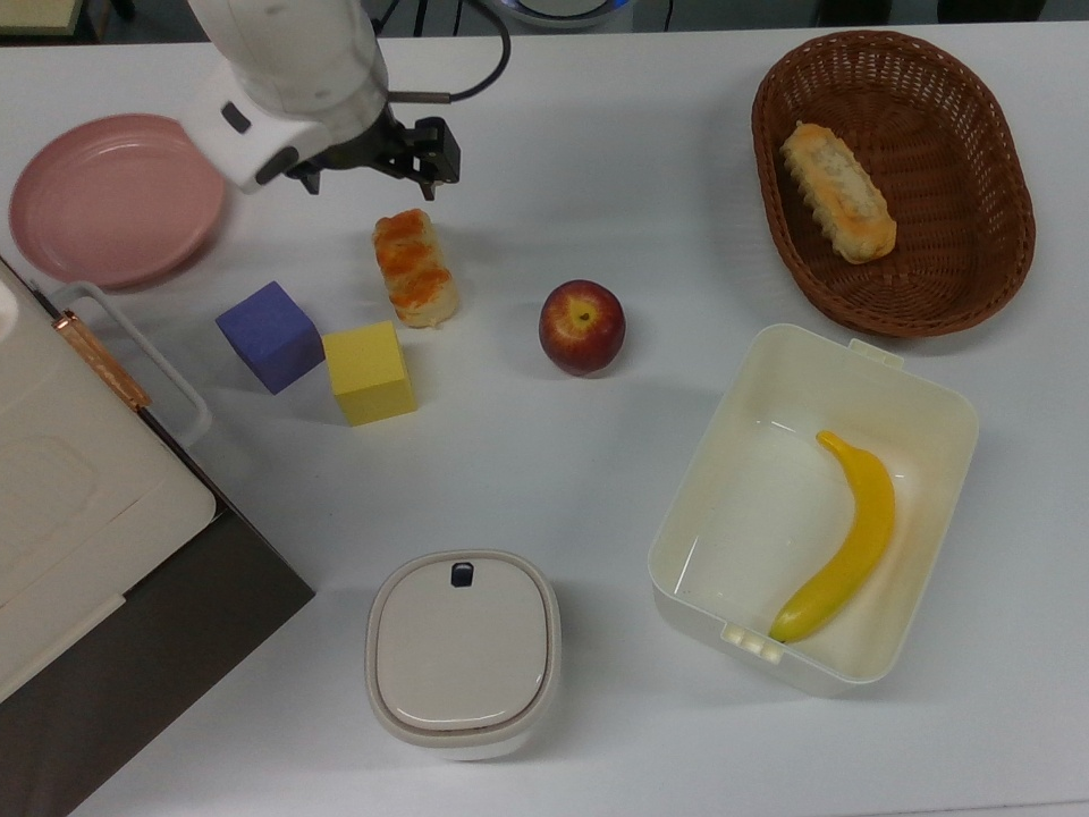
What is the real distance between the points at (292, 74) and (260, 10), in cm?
5.6
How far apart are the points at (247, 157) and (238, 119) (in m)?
0.023
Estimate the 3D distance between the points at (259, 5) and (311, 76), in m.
0.072
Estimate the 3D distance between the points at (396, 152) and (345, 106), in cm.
12.1
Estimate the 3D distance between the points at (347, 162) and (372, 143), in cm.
2.2
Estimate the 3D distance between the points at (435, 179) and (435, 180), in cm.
0.4
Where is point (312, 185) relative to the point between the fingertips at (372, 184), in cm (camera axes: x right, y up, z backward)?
-4.2, -0.6, 2.1
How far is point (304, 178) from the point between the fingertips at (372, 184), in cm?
5.6
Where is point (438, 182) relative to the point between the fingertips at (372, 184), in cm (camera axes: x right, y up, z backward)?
5.9, -0.3, 2.3
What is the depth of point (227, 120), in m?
0.622
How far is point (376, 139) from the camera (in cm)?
69.2
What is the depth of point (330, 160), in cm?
69.2
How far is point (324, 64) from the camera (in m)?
0.567
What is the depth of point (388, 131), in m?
0.705
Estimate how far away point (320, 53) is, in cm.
55.5
